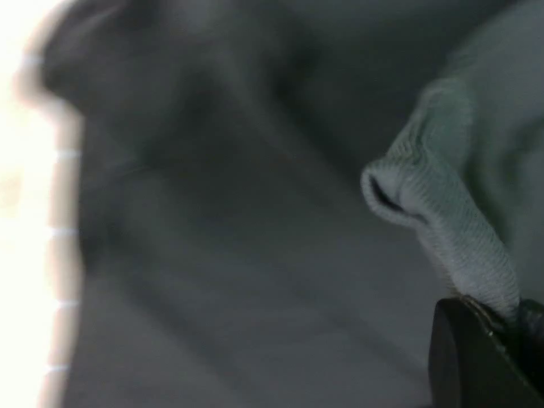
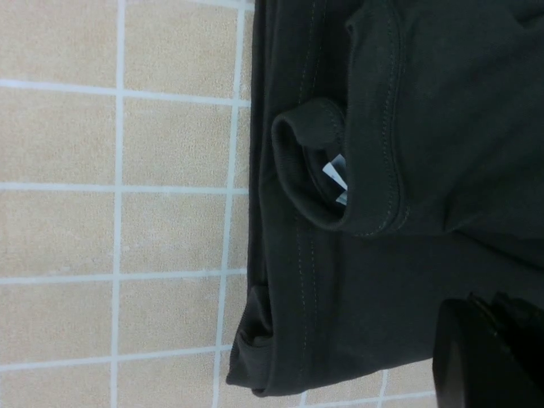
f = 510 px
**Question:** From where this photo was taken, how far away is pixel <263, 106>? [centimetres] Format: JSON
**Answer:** {"value_cm": 22.4}

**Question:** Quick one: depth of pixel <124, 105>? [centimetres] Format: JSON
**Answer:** {"value_cm": 21.1}

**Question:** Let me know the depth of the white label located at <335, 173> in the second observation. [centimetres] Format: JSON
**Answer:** {"value_cm": 22.0}

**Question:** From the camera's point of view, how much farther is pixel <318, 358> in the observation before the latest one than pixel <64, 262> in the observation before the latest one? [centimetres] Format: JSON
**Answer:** {"value_cm": 6.8}

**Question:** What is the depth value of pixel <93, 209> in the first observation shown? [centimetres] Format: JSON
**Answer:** {"value_cm": 25.7}

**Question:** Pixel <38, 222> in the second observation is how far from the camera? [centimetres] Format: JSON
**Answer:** {"value_cm": 21.2}

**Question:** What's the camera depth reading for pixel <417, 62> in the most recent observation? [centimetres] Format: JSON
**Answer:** {"value_cm": 21.8}

